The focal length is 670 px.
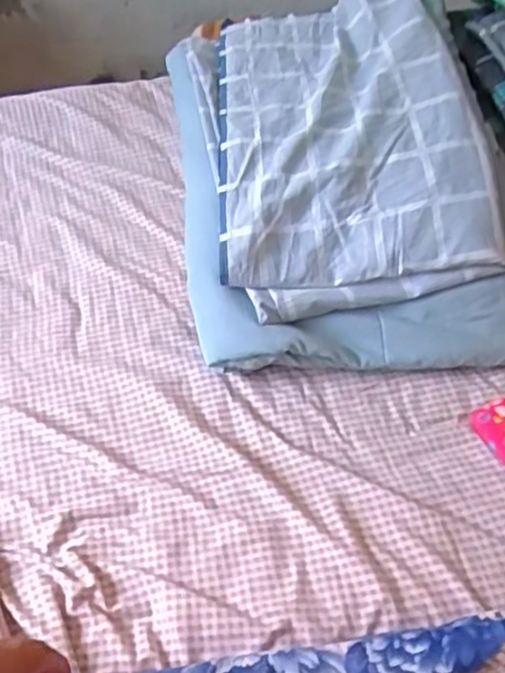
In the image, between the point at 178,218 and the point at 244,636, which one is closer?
the point at 244,636

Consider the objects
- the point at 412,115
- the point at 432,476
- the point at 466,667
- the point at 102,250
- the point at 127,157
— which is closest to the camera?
the point at 466,667

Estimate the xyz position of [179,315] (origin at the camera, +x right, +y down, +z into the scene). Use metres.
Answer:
(-0.100, -0.028, 0.918)

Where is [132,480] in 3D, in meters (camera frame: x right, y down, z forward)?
(-0.136, 0.165, 0.770)

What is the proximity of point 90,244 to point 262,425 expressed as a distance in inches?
15.62

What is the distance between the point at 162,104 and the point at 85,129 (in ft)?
0.46

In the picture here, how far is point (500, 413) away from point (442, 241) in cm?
21.8

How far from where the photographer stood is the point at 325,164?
837 mm

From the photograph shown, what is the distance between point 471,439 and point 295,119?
1.565ft

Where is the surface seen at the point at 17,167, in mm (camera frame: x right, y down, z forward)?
(-375, -271, 1095)

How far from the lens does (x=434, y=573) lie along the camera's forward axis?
67.8 centimetres

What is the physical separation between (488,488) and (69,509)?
46.9 cm

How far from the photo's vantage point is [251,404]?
82.9 cm

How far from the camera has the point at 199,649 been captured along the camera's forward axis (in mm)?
657

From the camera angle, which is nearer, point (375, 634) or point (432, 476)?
point (375, 634)

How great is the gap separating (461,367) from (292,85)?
1.531ft

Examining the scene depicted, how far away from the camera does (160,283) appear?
0.95 metres

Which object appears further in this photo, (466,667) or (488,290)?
(488,290)

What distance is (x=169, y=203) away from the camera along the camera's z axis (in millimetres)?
1050

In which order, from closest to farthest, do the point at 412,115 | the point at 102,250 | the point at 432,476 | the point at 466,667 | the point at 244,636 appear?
the point at 466,667 → the point at 244,636 → the point at 432,476 → the point at 412,115 → the point at 102,250

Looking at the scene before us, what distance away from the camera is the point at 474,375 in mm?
831

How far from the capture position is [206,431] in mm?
801

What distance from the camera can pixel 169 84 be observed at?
1151mm
